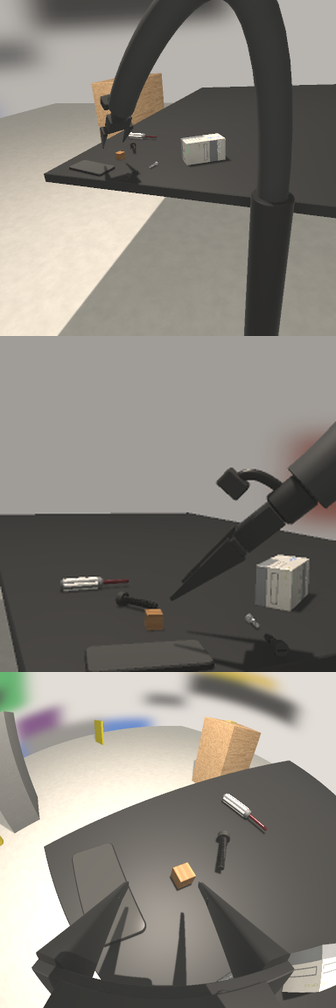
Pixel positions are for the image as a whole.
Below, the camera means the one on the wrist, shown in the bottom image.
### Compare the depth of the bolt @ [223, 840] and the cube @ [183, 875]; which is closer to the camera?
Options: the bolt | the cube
the cube

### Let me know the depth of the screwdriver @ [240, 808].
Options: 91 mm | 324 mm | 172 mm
324 mm

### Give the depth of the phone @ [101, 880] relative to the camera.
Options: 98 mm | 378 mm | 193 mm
193 mm

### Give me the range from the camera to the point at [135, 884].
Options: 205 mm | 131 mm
205 mm

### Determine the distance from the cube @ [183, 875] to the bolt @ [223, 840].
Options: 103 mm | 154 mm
103 mm

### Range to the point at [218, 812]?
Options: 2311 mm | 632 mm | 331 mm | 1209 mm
331 mm

